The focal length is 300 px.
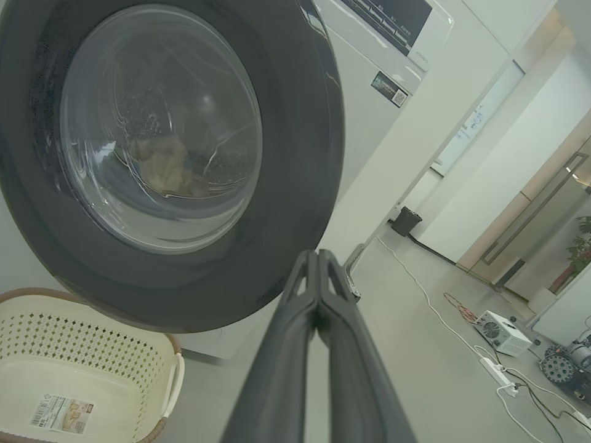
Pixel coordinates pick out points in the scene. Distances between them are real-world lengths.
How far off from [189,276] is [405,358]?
1.159 m

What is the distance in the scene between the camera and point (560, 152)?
136.20 inches

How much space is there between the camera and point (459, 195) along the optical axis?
3.534 m

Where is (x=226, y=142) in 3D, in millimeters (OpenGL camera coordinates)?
(-113, 129, -497)

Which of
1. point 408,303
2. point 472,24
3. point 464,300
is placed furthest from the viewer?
point 464,300

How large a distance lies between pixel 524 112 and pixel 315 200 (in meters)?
3.970

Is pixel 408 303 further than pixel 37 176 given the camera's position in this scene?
Yes

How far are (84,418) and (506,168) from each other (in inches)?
167.45

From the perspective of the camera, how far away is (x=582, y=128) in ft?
11.003

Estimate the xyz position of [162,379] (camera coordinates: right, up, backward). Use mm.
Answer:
(-222, -265, -517)

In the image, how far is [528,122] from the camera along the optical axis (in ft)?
10.441

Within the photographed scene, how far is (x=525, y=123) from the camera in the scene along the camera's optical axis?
3.191m

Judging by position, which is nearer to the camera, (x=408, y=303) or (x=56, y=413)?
(x=56, y=413)

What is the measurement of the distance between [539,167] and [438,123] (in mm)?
3360

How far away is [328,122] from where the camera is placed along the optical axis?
0.297 meters

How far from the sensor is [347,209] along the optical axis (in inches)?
52.59

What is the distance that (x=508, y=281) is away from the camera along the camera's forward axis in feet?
13.593

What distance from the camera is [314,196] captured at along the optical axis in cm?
31.8

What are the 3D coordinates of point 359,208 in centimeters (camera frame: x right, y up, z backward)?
(29.3, 5.8, -135.3)

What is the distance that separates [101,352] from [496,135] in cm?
404.5

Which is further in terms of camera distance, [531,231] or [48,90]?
[531,231]

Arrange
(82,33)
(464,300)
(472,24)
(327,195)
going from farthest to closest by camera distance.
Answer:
(464,300), (472,24), (82,33), (327,195)

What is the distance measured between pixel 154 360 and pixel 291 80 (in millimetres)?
532
